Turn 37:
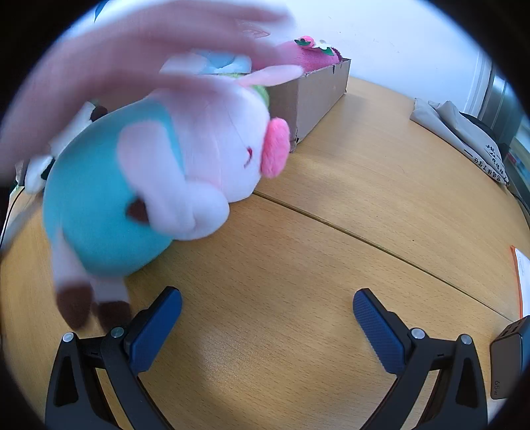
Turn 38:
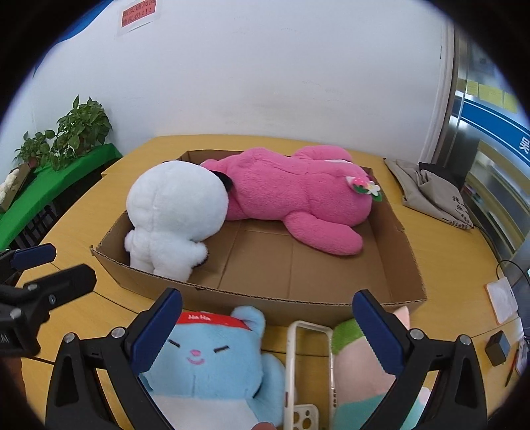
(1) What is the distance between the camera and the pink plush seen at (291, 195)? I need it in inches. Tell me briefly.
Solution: It's roughly 13.1in from the lens.
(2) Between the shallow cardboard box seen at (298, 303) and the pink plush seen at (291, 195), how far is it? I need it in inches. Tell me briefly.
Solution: I'd say 7.6in.
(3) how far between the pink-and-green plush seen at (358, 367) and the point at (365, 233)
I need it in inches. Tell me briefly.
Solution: 11.3in
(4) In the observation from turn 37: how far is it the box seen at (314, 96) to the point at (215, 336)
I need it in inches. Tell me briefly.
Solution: It's about 9.4in.
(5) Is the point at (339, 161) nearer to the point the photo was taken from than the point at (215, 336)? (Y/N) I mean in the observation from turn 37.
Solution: N
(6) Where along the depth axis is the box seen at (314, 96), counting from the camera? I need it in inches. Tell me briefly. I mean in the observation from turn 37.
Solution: Close to 7.3in.
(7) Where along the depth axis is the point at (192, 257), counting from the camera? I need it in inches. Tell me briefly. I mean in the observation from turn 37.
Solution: Around 5.1in.
